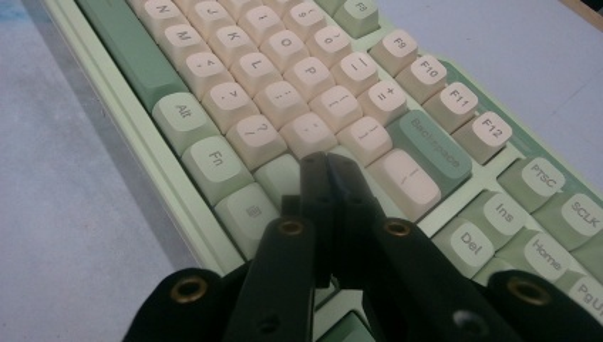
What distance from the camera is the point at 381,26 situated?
0.532 feet

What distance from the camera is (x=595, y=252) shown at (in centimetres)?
11.6

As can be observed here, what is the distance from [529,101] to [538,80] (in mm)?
29

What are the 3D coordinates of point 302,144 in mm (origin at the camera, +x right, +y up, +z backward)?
(1, 10, -118)

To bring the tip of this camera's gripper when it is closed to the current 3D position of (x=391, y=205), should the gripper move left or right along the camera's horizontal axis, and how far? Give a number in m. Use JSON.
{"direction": "right", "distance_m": 0.024}

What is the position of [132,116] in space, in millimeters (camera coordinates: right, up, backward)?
(-65, 21, -118)

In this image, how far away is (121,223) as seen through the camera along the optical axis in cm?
11.8

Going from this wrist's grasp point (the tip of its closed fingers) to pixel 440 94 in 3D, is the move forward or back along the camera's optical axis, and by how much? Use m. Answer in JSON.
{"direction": "forward", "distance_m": 0.023}

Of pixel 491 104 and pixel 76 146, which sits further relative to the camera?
pixel 491 104

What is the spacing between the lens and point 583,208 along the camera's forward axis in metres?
0.12

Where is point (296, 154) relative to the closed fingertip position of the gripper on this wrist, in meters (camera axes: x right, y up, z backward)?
(-0.010, 0.013, -0.006)

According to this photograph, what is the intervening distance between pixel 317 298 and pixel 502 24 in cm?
27.5

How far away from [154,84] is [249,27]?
0.175 ft

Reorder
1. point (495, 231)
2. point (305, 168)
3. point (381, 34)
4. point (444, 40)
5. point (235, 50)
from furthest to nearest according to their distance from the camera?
point (444, 40), point (381, 34), point (235, 50), point (495, 231), point (305, 168)

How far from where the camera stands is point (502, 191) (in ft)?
0.41

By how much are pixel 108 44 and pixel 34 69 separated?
4.5 cm

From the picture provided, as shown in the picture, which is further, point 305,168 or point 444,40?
point 444,40

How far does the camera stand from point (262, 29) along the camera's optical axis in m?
0.14

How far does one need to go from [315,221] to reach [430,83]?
9.6cm

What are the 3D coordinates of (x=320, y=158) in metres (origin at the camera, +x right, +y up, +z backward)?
(0.006, 0.004, -0.095)

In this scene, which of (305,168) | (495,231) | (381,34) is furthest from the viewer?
(381,34)

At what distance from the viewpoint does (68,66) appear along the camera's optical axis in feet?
0.48

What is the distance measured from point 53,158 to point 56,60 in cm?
5.6

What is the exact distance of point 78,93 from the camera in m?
0.14

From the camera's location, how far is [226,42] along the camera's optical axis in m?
0.13

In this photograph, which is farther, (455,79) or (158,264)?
(455,79)

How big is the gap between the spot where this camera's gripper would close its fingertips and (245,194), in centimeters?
2.9
